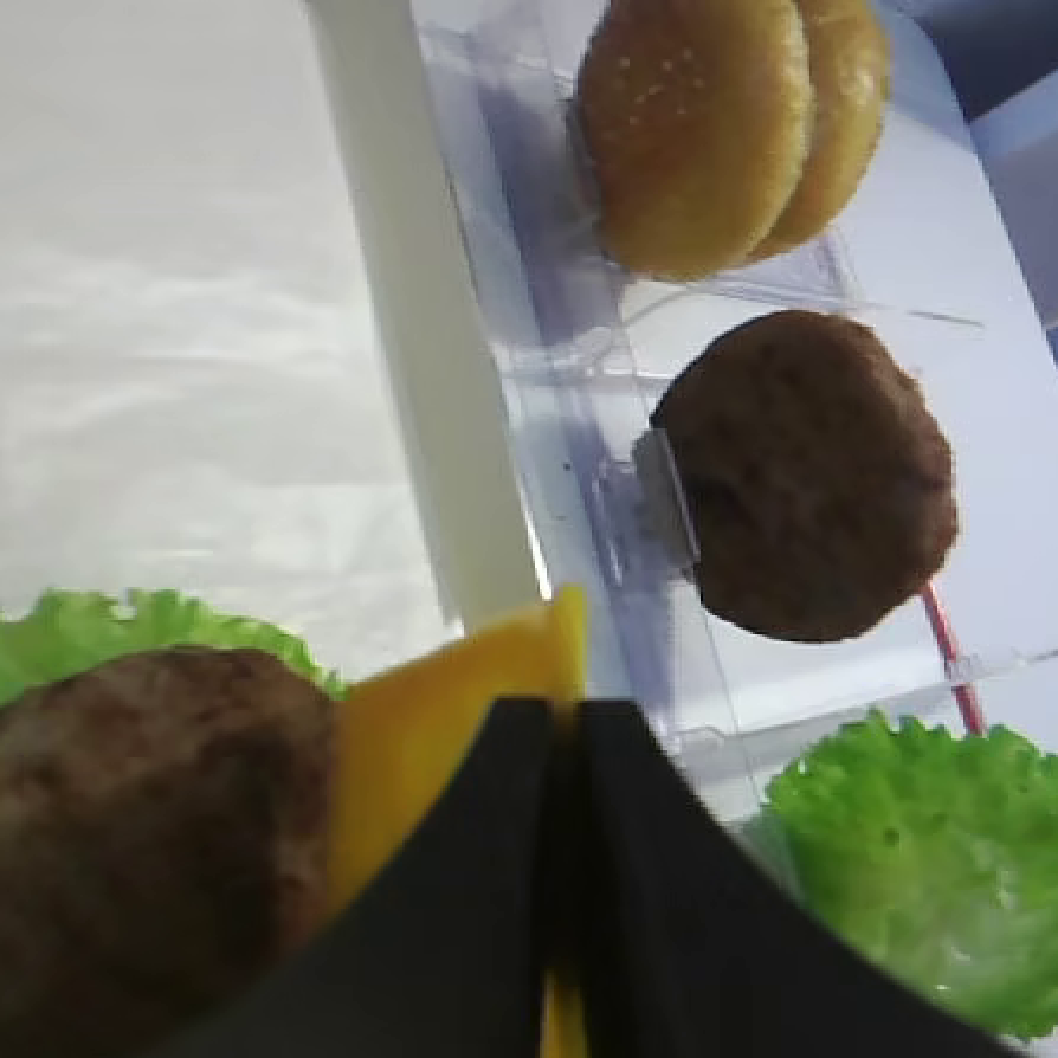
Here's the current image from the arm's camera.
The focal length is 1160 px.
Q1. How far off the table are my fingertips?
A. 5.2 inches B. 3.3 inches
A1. A.

